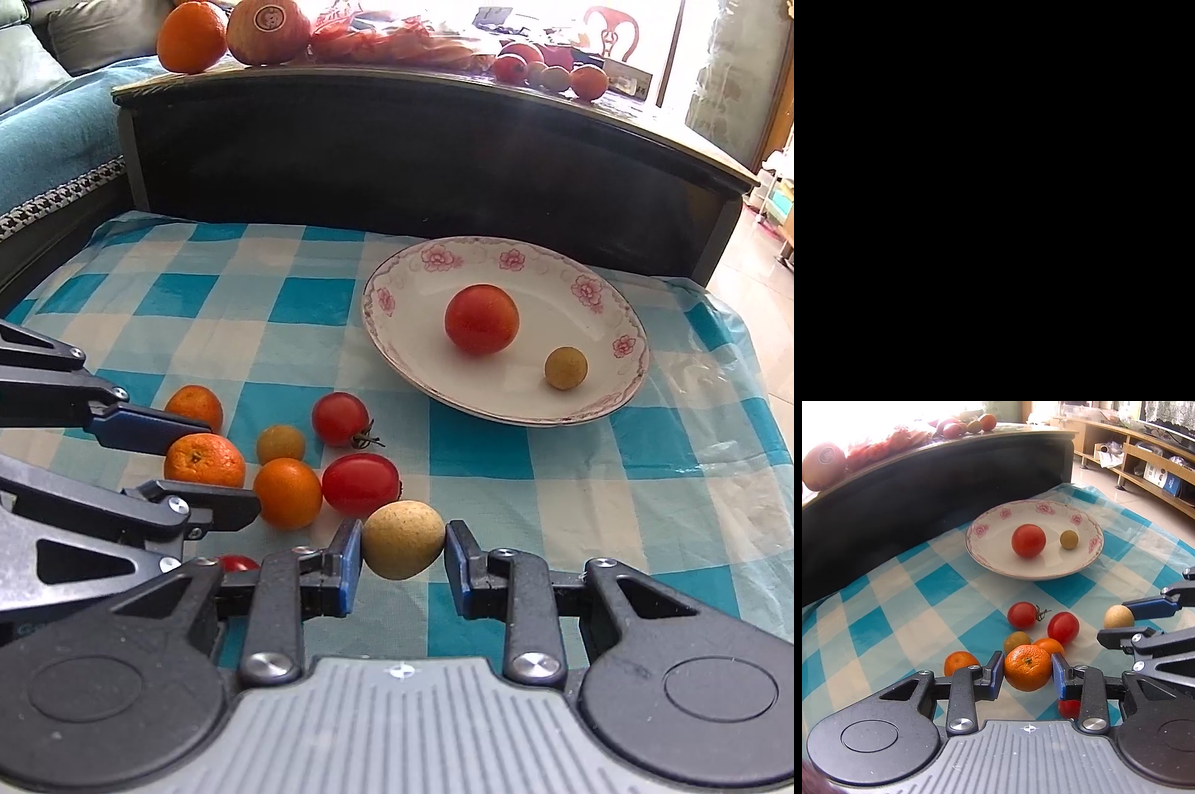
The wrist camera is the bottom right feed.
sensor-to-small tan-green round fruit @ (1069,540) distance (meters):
0.28
